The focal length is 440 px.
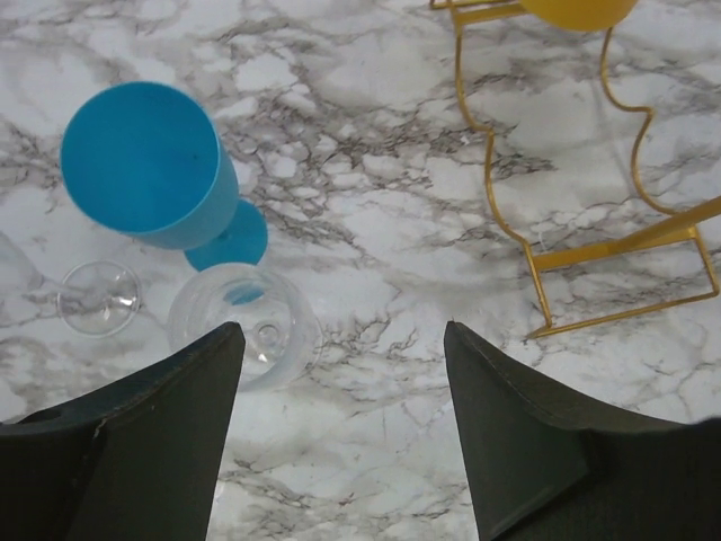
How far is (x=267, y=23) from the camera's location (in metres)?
0.431

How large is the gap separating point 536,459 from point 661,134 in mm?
480

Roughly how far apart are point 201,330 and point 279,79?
0.808 feet

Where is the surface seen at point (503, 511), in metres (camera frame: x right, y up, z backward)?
(0.028, -0.048, -0.089)

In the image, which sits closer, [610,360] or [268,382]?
[268,382]

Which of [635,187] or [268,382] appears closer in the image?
[268,382]

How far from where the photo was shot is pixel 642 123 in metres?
0.434

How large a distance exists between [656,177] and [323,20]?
1.182 feet

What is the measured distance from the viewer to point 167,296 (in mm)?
376

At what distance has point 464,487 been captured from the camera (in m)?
0.362

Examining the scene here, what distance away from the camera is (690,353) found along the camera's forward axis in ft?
1.290

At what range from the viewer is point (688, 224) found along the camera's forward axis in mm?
281

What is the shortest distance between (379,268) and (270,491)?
20.4 centimetres

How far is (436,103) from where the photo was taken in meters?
0.425

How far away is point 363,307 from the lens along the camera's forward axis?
38.5 cm

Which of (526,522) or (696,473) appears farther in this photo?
(526,522)

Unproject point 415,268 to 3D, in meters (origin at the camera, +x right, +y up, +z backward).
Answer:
(0.045, 0.006, -0.393)
